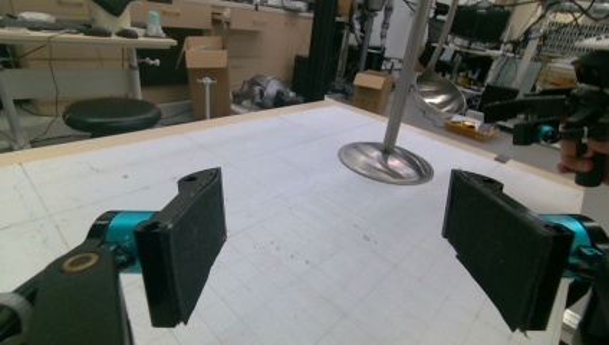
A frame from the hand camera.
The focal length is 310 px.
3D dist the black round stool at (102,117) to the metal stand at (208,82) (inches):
33.2
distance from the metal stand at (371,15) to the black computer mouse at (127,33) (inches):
106.0
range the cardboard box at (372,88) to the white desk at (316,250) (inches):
112.7
